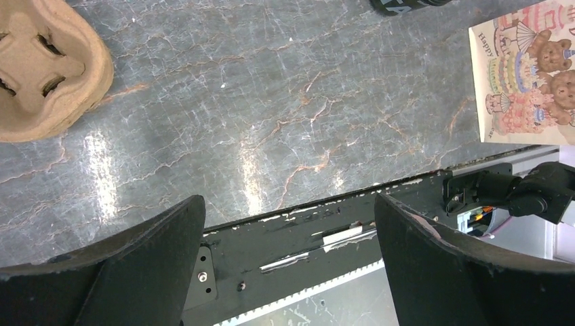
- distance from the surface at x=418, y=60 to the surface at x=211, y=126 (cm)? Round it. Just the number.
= 34
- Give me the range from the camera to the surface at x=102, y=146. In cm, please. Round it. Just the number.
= 29
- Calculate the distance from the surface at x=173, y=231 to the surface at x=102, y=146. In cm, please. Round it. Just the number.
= 24
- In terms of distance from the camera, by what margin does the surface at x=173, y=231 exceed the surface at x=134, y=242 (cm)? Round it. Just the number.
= 2
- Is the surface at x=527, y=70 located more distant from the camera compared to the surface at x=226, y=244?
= Yes
